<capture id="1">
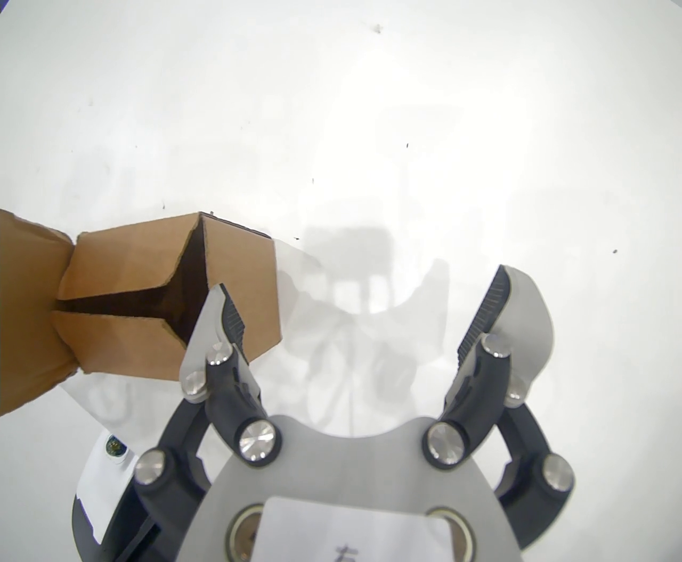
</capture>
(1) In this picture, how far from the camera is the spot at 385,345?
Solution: It's about 18.5 centimeters away.
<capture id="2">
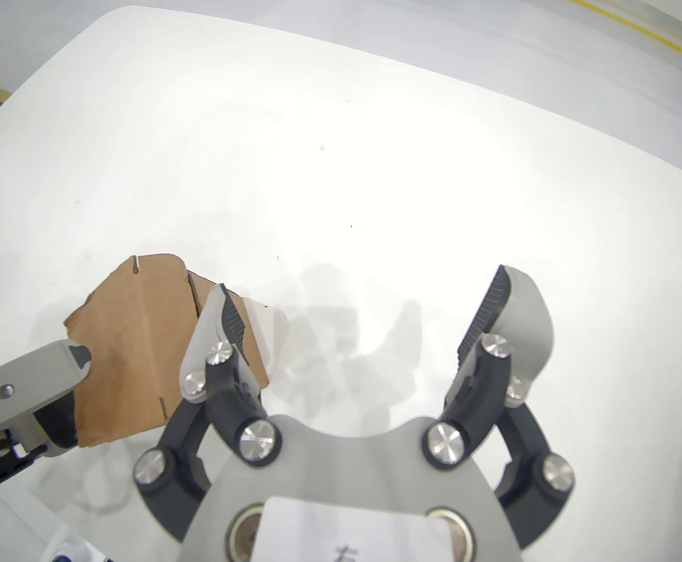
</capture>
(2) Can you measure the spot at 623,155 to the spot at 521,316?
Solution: About 38.3 centimeters apart.
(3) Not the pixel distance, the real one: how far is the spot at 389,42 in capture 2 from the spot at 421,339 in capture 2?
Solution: 177.0 centimeters
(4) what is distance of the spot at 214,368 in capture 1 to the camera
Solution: About 7.7 centimeters.
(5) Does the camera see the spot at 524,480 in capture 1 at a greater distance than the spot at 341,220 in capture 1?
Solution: no
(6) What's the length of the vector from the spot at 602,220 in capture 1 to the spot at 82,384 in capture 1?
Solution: About 44.5 centimeters, straight-line.
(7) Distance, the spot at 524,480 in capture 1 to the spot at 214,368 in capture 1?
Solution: About 9.1 centimeters, straight-line.
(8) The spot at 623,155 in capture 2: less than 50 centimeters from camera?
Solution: yes
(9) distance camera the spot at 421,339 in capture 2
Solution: Roughly 21.8 centimeters from the viewpoint.
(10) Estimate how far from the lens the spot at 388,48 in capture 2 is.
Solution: Around 135.3 centimeters.
